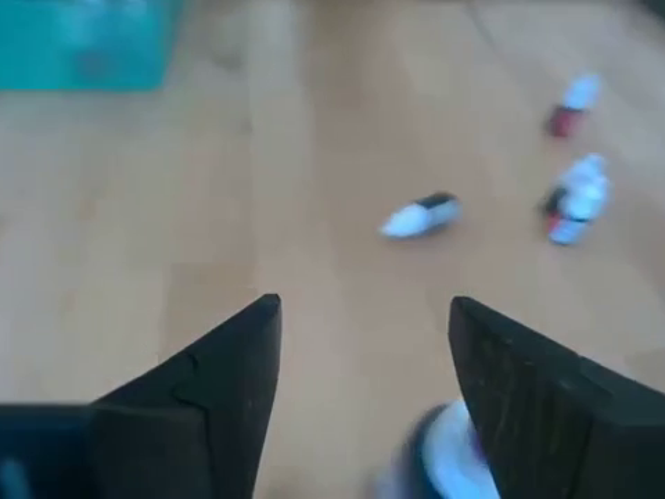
The surface at column 421, row 307 and the surface at column 457, row 164: which is further from the camera? -> Looks like the surface at column 457, row 164.
Which lies at the greater depth: the surface at column 639, row 29 or the surface at column 553, row 225? -> That's the surface at column 639, row 29.
Between the surface at column 2, row 49 and the surface at column 287, row 478, which is further from where the shot was taken? -> That would be the surface at column 2, row 49.
depth from camera for the surface at column 209, row 112
Use cm. -> I'd estimate 33.7 cm.
What is the true 3D distance from the surface at column 287, row 478 to the surface at column 421, row 307? Use cm. -> My estimate is 11.1 cm.
Could you work out the distance between the surface at column 639, row 29 and the surface at column 2, row 49? Use cm. -> Just about 63.2 cm.
